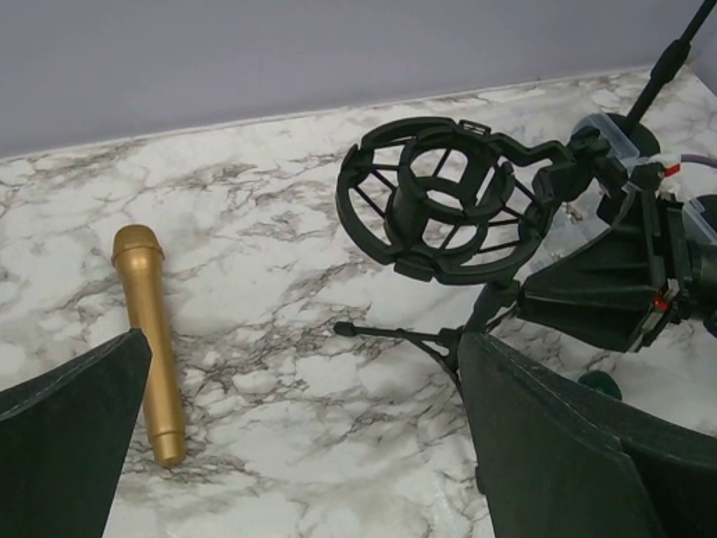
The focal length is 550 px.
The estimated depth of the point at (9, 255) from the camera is 54 centimetres.
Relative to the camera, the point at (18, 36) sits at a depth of 51 centimetres.
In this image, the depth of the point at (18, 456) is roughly 8 centimetres.
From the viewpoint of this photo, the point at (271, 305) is 54 centimetres away.
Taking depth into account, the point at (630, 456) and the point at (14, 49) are 64 centimetres apart.
